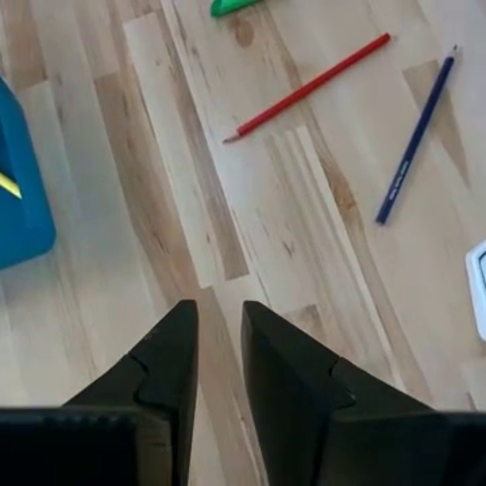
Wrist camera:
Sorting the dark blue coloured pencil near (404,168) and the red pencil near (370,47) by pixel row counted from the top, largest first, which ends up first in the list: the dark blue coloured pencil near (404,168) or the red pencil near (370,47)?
the dark blue coloured pencil
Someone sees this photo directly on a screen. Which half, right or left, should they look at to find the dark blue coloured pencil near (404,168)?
right
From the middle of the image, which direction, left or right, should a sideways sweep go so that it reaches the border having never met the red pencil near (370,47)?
left
